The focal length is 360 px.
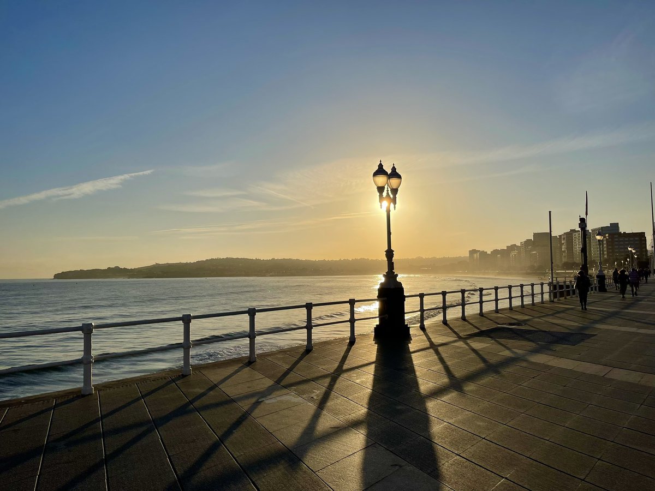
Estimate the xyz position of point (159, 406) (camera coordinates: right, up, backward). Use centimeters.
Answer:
(-250, -241, -538)

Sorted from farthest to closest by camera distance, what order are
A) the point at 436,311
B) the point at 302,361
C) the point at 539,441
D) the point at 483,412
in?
the point at 436,311
the point at 302,361
the point at 483,412
the point at 539,441

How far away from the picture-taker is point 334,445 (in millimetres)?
4156

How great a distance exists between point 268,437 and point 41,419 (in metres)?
3.27

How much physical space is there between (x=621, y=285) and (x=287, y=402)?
1114 inches

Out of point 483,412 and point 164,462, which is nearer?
point 164,462

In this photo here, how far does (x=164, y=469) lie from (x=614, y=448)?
192 inches

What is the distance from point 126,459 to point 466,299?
57813 mm

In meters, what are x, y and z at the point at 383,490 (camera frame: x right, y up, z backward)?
(0.51, -2.22, -3.27)

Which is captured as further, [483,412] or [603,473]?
[483,412]

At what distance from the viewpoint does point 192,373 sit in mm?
7156

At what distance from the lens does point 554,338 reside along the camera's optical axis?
10.5 m

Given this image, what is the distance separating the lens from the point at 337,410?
5199mm

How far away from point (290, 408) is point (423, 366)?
347 cm

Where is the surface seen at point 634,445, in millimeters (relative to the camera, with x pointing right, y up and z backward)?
(3492, -2282, -4105)

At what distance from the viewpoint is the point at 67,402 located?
5.61 meters

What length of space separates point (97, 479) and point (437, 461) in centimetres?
338

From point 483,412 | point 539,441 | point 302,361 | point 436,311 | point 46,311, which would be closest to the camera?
point 539,441

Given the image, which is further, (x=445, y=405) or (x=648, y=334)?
(x=648, y=334)

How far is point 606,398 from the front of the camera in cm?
566

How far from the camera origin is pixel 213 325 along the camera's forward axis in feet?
108

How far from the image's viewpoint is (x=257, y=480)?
11.3 feet

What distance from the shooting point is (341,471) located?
3.62m
